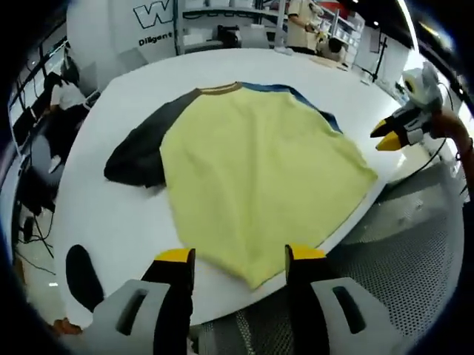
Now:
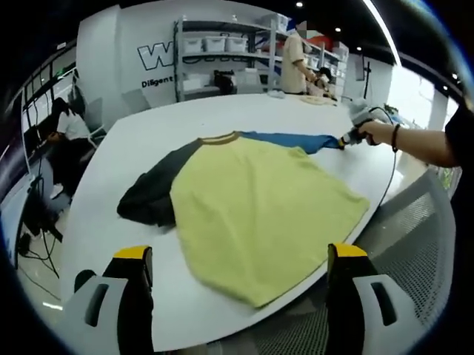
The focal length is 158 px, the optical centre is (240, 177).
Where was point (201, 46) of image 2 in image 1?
[203, 1]
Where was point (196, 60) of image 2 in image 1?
[198, 15]
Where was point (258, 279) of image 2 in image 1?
[255, 251]
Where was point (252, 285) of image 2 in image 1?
[248, 259]
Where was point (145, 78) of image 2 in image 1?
[142, 36]
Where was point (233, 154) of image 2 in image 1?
[234, 105]
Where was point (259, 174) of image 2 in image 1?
[262, 128]
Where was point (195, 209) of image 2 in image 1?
[187, 166]
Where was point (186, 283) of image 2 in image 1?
hidden
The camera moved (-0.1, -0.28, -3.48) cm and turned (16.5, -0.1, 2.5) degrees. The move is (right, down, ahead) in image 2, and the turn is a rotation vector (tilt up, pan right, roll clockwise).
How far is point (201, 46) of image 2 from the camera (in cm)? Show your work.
In image 1: (203, 1)
Lens distortion: too large to triangulate
Depth by eye ~ 154.1 cm
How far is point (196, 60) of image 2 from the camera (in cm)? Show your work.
In image 1: (198, 15)
Lens distortion: too large to triangulate
Depth by eye ~ 204.3 cm
